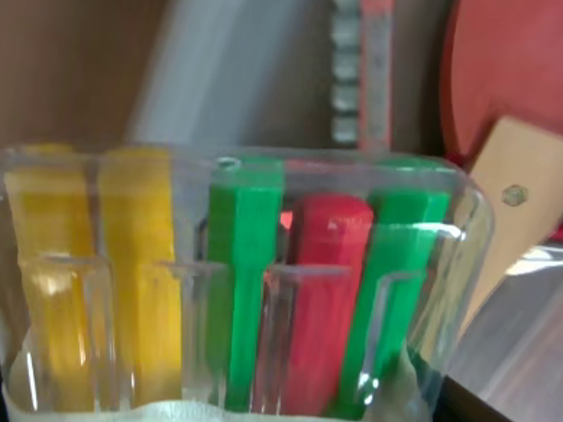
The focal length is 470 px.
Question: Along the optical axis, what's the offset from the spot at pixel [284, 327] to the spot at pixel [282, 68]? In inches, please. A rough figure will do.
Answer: Around 6 inches deeper.

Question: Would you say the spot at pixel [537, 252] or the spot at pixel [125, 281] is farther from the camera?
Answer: I'd go with the spot at pixel [537, 252].

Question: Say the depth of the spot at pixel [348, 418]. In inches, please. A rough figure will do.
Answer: Looks like 3 inches.

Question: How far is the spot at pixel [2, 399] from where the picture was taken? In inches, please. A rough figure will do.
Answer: Somewhere near 3 inches.

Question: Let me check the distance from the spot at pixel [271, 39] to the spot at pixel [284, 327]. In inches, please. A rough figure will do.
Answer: That's roughly 7 inches.

